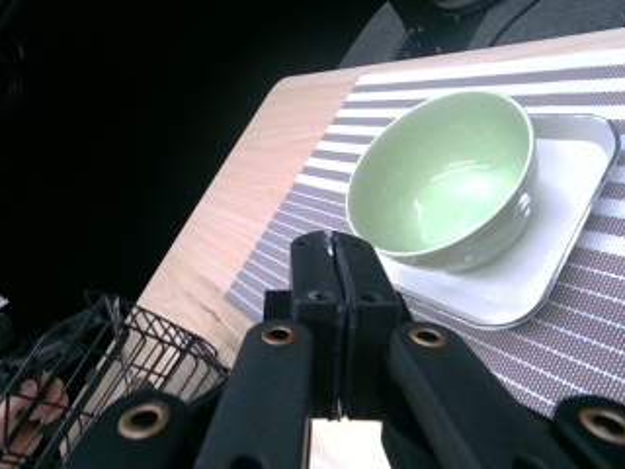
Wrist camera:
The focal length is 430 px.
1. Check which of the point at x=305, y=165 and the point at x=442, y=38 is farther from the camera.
the point at x=442, y=38
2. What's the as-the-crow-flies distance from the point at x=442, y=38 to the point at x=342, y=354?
around 1725 mm
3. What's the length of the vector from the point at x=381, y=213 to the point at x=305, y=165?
around 195 mm
